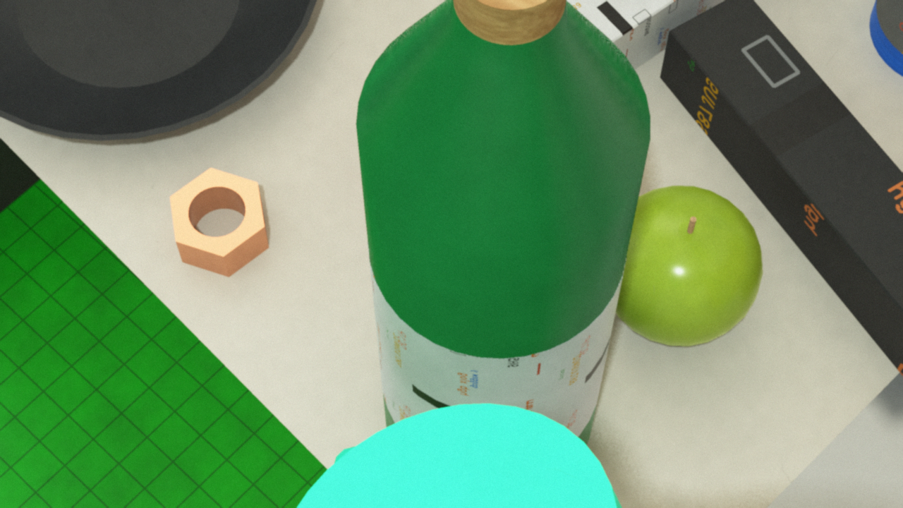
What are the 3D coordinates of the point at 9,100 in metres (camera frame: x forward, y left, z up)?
(0.757, 0.198, 0.069)

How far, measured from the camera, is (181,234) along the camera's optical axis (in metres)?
0.726

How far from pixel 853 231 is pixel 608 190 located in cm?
25.1

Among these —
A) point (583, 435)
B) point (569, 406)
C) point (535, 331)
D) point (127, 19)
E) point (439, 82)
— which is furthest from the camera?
point (127, 19)

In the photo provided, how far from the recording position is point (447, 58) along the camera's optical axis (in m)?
0.458

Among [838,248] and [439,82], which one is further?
[838,248]

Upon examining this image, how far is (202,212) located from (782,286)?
25.7 centimetres

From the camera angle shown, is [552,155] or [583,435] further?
[583,435]

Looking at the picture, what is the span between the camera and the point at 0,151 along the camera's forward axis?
1.709 meters

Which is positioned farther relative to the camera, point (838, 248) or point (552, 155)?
point (838, 248)

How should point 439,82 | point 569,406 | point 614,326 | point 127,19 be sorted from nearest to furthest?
point 439,82
point 569,406
point 614,326
point 127,19

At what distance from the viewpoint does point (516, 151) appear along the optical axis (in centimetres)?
46.5

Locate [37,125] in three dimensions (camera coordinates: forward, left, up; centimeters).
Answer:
(74.6, 18.3, 5.7)

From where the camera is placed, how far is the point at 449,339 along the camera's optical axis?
1.798ft

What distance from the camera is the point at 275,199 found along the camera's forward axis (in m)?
0.757

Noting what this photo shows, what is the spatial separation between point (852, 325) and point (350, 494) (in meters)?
0.423

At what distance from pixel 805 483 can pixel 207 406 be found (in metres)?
1.061

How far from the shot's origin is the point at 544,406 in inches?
23.65

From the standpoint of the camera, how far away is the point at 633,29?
2.468 ft

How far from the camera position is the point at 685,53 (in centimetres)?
74.8

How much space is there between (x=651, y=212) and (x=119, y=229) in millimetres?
237

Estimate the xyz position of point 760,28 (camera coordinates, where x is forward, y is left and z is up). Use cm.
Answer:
(75.1, -13.7, 10.0)

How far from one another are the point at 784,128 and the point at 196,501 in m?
1.034
